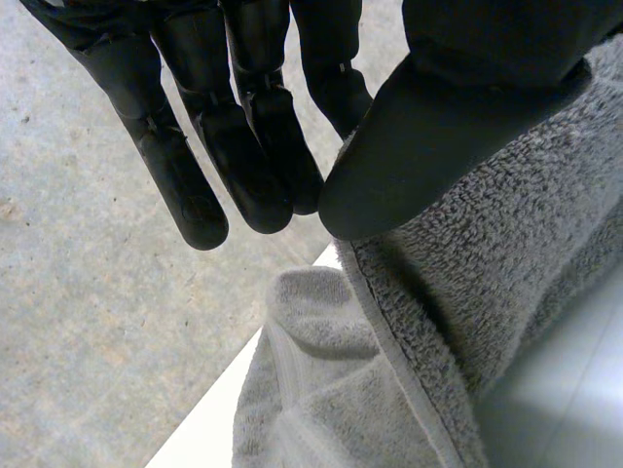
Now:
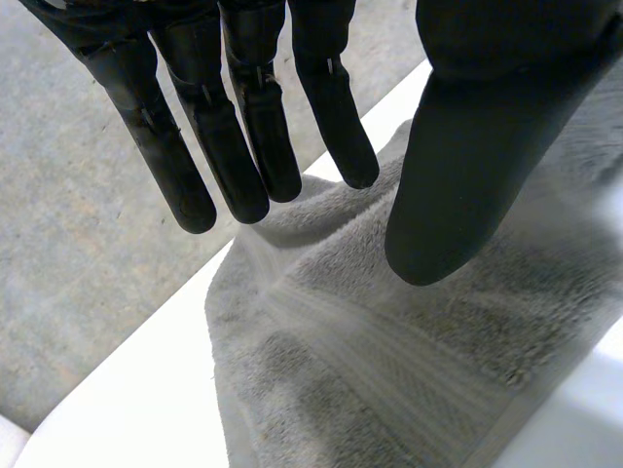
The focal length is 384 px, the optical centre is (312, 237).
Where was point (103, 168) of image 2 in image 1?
[126, 279]
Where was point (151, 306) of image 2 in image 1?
[180, 413]
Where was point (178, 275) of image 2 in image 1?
[205, 377]
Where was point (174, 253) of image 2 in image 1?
[200, 355]
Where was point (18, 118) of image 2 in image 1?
[47, 243]
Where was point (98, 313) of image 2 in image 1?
[127, 427]
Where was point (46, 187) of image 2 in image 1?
[73, 305]
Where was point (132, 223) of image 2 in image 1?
[157, 330]
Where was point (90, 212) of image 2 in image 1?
[115, 323]
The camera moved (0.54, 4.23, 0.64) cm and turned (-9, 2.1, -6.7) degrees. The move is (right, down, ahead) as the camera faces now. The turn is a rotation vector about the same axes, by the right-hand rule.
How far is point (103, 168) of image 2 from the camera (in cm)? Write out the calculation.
In image 1: (126, 279)
Lens distortion: small
Without the rotation = (126, 279) rotated by (9, -2.1, 6.7) degrees = (108, 196)
Disparity in y = 196 - 168 = 28 px
Pixels from centre = 196 - 237 = -41 px
Depth = (focal length * move down - pixels from centre * move ahead) / disparity = (384 * 4.23 - (-41) * 0.64) / 28 = (1624.32 - (-26.24)) / 28 = 1650.56 / 28 = 58.9 cm
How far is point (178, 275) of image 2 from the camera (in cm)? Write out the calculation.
In image 1: (205, 377)
Lens distortion: small
Without the rotation = (205, 377) rotated by (9, -2.1, 6.7) degrees = (183, 300)
Disparity in y = 300 - 275 = 25 px
Pixels from centre = 300 - 237 = 63 px
Depth = (focal length * move down - pixels from centre * move ahead) / disparity = (384 * 4.23 - 63 * 0.64) / 25 = (1624.32 - 40.32) / 25 = 1584 / 25 = 63.4 cm
